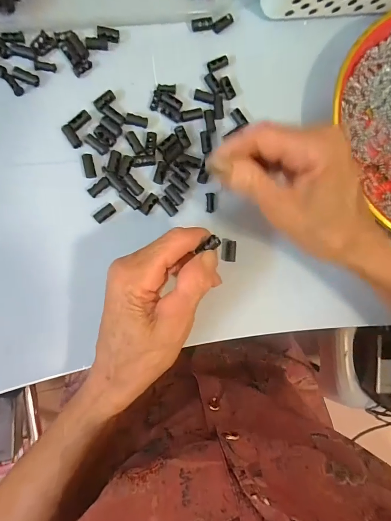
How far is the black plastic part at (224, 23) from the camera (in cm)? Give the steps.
Opposite edges: (212, 30), (232, 16)
True span ≈ 2.2 cm
Span in pixels = sqrt((232 - 212)^2 + (30 - 16)^2) = 24 px
Focal length ≈ 320 px
Depth = focal length * true span / span in pixels = 320 * 2.2 / 24 = 29.3 cm
